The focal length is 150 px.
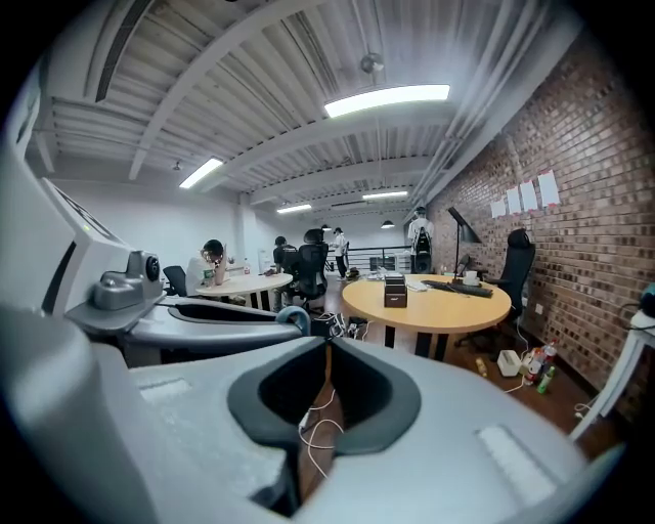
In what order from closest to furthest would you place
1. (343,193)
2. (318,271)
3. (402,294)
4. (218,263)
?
1. (402,294)
2. (218,263)
3. (318,271)
4. (343,193)

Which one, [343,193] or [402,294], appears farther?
[343,193]

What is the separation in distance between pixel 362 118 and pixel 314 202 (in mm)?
3797

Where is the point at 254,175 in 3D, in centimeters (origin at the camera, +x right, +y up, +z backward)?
(-189.6, 216.2, -340.5)

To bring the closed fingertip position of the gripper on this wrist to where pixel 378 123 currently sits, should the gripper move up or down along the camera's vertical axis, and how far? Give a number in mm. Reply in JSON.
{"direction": "up", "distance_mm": 1907}

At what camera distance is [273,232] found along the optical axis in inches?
205.67

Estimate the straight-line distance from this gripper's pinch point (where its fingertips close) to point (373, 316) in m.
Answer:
0.548

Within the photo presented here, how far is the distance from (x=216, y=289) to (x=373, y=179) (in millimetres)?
4579

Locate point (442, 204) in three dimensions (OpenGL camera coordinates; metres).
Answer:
(2.953, 1.476, -3.369)

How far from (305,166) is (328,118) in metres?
1.559

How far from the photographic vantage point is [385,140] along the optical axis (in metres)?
2.443

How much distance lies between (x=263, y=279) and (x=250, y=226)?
3.672 m

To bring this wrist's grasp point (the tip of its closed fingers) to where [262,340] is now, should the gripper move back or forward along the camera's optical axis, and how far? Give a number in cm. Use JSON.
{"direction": "back", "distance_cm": 2.4}

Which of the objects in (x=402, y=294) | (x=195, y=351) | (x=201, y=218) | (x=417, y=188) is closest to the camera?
(x=195, y=351)

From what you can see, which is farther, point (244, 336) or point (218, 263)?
point (218, 263)

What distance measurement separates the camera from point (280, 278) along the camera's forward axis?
1.562 metres

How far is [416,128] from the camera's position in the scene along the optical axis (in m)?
1.999

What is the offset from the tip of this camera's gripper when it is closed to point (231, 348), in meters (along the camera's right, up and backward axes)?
(-0.047, 0.005, 0.036)

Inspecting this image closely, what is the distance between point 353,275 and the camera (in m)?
4.989

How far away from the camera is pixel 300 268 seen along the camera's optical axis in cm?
187.6

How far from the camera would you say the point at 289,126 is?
2004 mm

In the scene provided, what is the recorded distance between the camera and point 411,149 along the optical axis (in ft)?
8.780

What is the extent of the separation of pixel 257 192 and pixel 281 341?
514.7cm

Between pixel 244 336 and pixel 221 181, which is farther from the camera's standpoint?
pixel 221 181

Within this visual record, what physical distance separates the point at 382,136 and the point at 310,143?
53.64 inches

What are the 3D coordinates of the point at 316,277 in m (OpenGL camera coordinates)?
(-0.162, -0.223, -1.992)

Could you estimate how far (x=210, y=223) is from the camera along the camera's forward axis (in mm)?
3452
